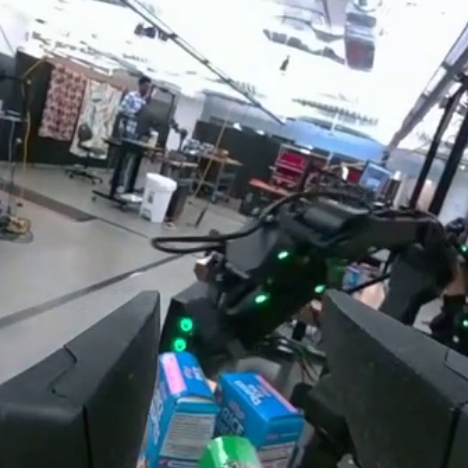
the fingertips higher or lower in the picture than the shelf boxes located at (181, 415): higher
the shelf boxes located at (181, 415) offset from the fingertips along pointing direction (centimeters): 17
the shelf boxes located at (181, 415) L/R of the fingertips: left
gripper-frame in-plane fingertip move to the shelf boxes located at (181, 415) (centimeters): 3 left, 18 down
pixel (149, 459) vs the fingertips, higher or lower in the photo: lower
